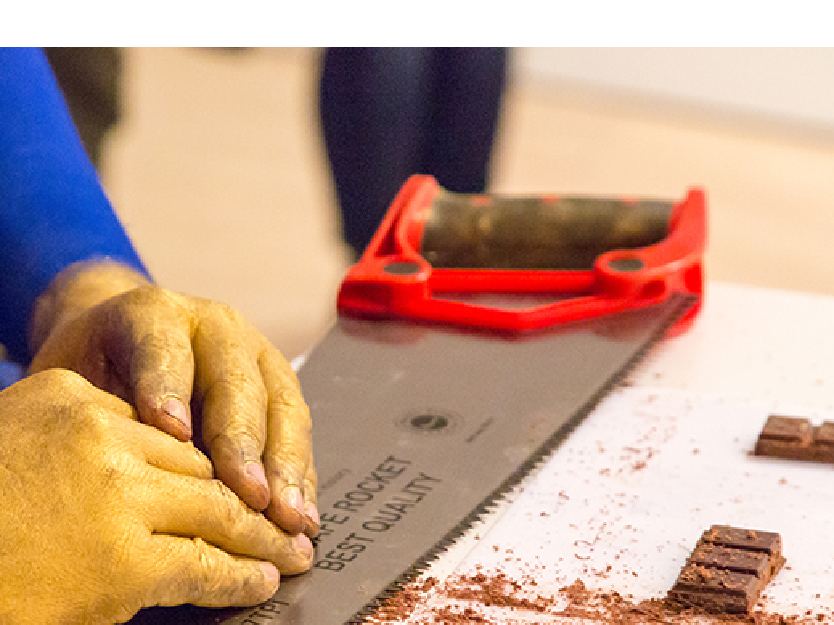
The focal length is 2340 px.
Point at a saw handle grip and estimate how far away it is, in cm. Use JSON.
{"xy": [524, 257], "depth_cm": 97.3}
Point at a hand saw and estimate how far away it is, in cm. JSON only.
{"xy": [381, 519], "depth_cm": 78.8}
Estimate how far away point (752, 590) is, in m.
0.730
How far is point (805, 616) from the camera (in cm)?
73.0
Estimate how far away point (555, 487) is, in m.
0.805
